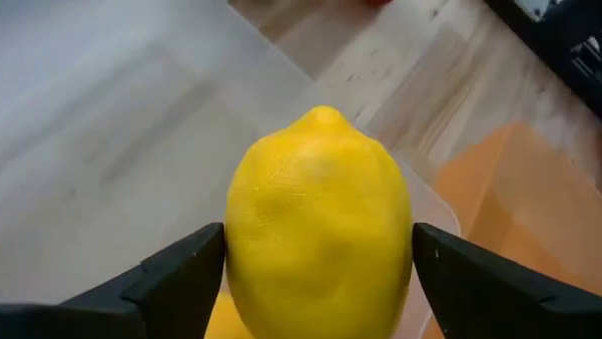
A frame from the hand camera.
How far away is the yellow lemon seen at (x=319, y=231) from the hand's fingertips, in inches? 0.8
